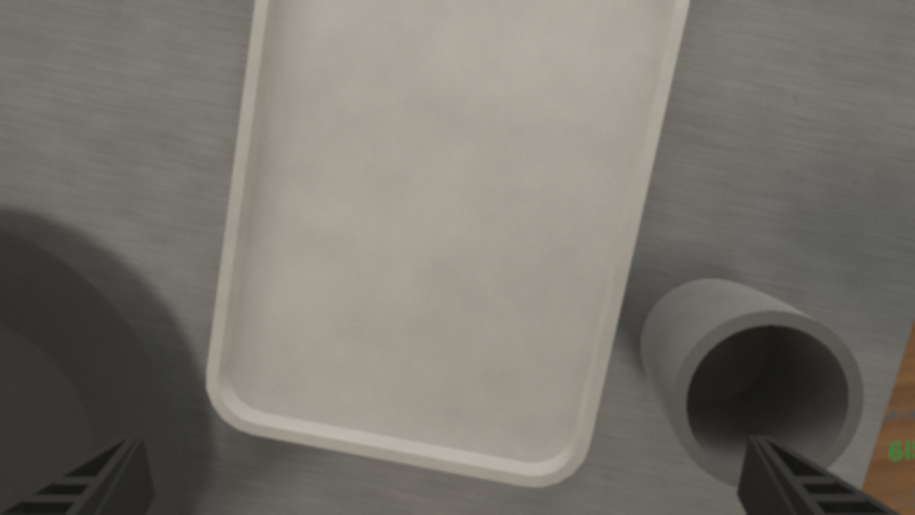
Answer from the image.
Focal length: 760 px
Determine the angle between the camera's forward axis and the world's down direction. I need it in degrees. 10
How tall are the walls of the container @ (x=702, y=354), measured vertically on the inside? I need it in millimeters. 64
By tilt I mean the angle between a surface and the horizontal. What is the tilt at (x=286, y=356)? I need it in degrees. 0
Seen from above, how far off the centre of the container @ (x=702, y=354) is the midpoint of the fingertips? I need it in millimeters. 100
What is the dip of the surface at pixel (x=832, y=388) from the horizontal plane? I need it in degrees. 90
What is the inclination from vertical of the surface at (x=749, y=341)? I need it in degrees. 90
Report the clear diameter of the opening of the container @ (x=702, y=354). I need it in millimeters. 51
